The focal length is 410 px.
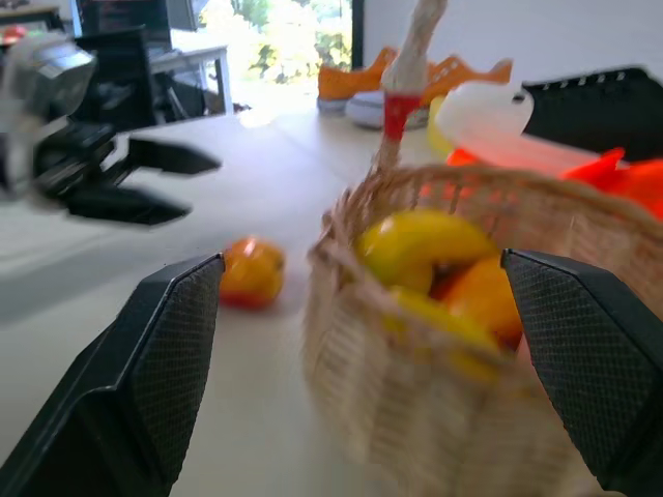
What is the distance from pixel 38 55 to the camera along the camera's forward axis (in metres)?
0.251

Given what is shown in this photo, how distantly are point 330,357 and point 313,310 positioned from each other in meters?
0.027

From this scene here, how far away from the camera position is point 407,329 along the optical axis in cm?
14.9

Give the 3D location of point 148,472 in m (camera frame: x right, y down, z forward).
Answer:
(-0.028, 0.035, 0.063)

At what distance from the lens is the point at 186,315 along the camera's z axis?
76 millimetres

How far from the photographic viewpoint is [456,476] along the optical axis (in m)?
0.172

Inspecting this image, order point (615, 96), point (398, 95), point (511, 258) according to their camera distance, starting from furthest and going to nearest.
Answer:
point (615, 96), point (398, 95), point (511, 258)

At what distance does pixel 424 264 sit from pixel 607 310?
0.583ft

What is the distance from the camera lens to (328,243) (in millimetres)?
197

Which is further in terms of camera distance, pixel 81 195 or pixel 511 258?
pixel 81 195

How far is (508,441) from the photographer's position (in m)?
0.151

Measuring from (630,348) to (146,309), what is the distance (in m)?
0.076

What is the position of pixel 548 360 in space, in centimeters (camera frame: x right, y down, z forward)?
(4.5, 2.3, 8.3)

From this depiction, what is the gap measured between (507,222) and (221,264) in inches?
9.50

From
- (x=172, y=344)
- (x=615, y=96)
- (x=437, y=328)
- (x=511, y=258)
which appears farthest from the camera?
(x=615, y=96)

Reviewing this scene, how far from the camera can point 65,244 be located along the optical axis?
0.391 m

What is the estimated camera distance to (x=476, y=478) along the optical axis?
16.8cm

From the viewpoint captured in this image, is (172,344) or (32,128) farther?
(32,128)

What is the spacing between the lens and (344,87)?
2.274 ft

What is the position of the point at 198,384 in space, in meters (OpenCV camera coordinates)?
(-0.025, 0.027, 0.080)

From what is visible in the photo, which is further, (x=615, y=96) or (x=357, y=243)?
(x=615, y=96)

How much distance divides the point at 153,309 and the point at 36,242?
1.361 ft

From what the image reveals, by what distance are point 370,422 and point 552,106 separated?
1.164 ft
